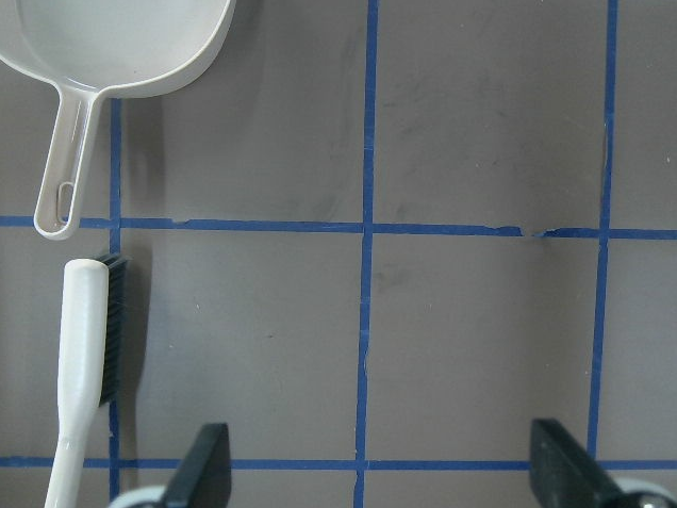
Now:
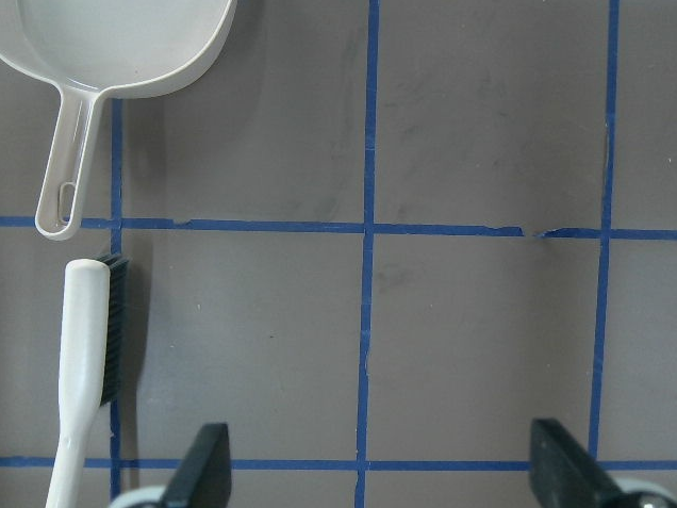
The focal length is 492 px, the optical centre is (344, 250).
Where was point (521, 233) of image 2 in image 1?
[520, 233]
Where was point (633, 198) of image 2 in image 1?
[632, 198]
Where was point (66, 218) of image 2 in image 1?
[65, 218]
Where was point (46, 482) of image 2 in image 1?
[45, 483]
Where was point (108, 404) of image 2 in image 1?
[106, 404]
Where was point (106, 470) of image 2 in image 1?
[106, 470]
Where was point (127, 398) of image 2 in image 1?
[126, 398]
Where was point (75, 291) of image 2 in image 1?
[73, 290]
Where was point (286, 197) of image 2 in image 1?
[285, 197]
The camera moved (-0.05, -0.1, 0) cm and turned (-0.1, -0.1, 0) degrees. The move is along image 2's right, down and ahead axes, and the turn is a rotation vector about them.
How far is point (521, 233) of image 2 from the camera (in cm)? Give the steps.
Same point in image 1: (520, 233)
Lens distortion: small
With the camera's turn undone = (520, 233) rotated by (0.1, 0.1, 0) degrees = (521, 232)
Shift in y = 232 - 233 = -1 px, too small to triangulate
Depth: about 48.6 cm
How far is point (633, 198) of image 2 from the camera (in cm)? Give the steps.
Same point in image 1: (632, 198)
Lens distortion: small
With the camera's turn undone = (632, 198) rotated by (0.1, 0.1, 0) degrees = (633, 197)
Shift in y = 197 - 198 = -1 px, too small to triangulate
Depth: about 48.6 cm
